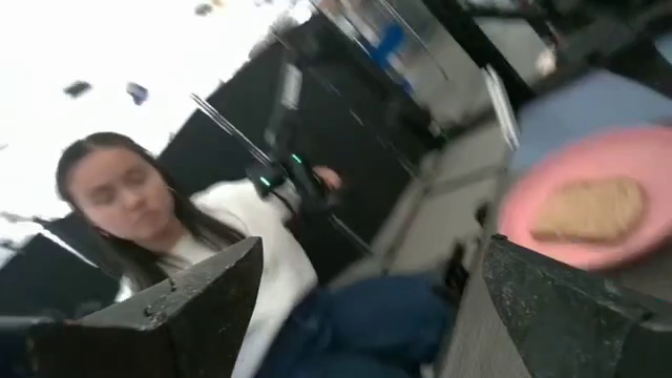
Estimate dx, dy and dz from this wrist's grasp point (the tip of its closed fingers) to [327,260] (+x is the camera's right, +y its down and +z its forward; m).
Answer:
(-0.088, 0.514, 2.460)

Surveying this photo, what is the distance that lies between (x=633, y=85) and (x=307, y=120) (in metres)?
2.358

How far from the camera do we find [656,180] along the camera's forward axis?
1.088ft

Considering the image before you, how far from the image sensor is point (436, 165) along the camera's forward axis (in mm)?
2976

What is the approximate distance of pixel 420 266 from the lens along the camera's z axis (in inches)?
83.24

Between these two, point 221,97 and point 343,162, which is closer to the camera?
point 221,97

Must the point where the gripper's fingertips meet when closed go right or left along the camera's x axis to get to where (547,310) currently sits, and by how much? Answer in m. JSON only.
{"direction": "right", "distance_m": 0.037}

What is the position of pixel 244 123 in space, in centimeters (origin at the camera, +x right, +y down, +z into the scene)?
(-66.1, -47.7, 239.8)

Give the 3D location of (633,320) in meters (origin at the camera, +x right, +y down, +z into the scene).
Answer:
(0.050, 0.022, 0.057)

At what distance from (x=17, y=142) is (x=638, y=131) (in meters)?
2.950

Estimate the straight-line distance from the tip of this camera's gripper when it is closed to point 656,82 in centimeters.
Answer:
28.9

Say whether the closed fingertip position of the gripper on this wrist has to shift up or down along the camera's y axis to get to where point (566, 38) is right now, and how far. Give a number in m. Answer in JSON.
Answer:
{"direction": "up", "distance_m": 0.139}

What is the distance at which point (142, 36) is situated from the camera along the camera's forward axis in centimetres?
257.5

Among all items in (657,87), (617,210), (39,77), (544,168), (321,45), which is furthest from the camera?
(39,77)

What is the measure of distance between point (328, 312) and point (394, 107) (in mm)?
508

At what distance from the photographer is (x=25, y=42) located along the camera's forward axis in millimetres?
2266

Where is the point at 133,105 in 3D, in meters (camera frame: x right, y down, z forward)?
(-1.485, -0.621, 2.448)

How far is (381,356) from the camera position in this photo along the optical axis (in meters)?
0.686

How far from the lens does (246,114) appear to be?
7.931 feet

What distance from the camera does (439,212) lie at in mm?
2374

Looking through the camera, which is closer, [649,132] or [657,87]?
[657,87]

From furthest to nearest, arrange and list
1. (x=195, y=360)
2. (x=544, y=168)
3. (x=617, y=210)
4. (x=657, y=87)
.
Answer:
(x=544, y=168) > (x=617, y=210) > (x=657, y=87) > (x=195, y=360)

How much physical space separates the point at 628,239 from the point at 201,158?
2301 mm

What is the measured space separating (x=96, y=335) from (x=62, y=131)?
2.868 metres

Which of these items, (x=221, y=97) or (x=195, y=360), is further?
(x=221, y=97)

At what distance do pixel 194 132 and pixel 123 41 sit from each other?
0.994 metres

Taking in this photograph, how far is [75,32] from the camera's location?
239.7cm
